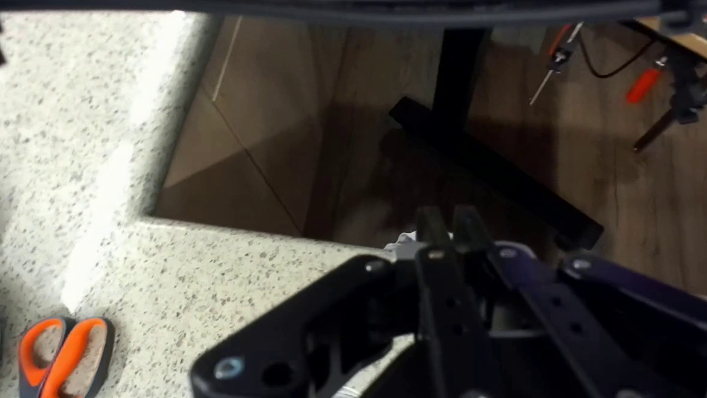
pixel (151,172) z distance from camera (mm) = 436
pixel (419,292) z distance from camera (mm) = 104
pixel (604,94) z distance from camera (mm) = 1420
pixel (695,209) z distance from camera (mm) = 1252
